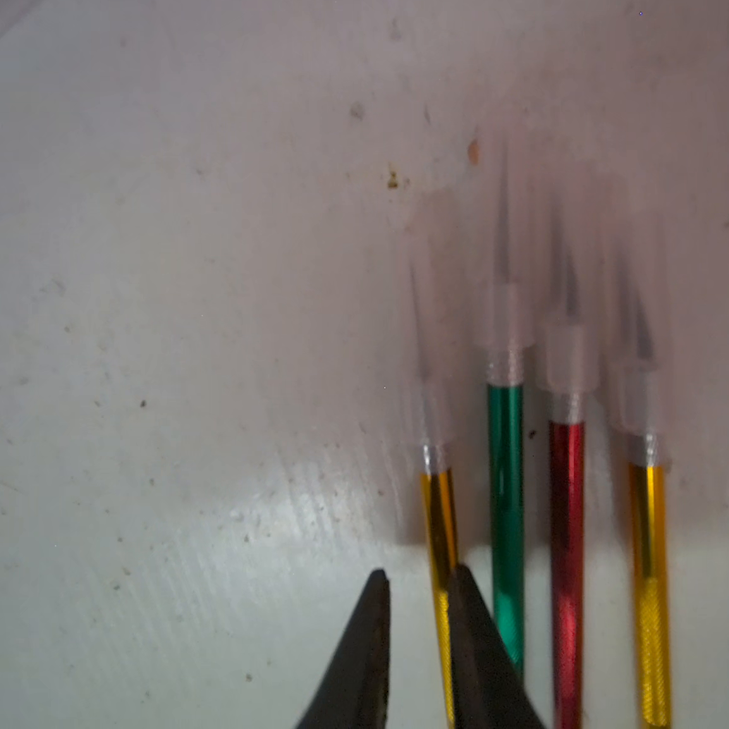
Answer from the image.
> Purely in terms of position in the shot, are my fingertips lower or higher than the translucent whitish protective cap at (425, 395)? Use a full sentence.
The fingertips are lower in the shot.
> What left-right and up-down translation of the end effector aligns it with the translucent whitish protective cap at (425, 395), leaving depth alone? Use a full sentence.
Move 0.0 cm left and 3.3 cm up to align with the translucent whitish protective cap at (425, 395).
